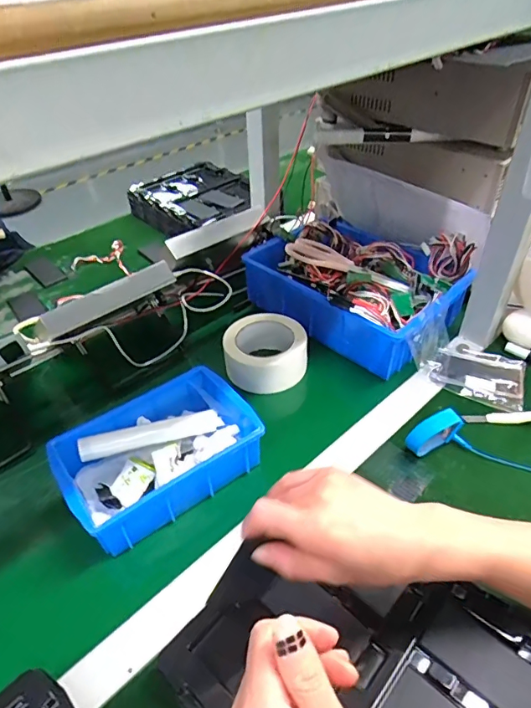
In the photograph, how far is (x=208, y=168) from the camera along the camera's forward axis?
1.054 meters

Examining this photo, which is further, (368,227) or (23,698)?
(368,227)

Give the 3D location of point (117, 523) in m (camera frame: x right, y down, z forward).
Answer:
(-0.140, 0.160, 0.444)

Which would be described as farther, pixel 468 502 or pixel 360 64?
pixel 360 64

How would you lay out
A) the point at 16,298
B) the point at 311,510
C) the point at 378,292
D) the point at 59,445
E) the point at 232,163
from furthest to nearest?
1. the point at 232,163
2. the point at 16,298
3. the point at 378,292
4. the point at 59,445
5. the point at 311,510

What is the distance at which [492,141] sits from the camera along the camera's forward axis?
0.628 m

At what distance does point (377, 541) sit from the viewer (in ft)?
1.022

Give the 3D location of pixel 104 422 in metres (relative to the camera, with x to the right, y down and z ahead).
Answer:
(-0.182, 0.077, 0.532)

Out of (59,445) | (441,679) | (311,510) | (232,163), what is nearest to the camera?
(311,510)

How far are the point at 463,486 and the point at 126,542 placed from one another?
356mm

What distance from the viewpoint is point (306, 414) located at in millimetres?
669

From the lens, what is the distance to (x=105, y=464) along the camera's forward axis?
1.723ft

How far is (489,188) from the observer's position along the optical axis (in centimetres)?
67.6

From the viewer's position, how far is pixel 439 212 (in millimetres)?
645

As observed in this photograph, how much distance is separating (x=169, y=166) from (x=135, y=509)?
87.8 cm

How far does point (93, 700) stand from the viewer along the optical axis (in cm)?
37.9

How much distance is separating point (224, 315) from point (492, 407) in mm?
412

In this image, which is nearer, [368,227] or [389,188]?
[389,188]

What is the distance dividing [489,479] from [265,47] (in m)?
0.701

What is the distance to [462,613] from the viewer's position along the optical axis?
0.378 meters

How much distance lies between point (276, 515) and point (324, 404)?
0.358 metres

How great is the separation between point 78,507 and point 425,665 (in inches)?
12.72

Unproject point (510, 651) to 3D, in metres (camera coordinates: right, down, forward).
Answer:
(0.187, 0.227, 0.359)
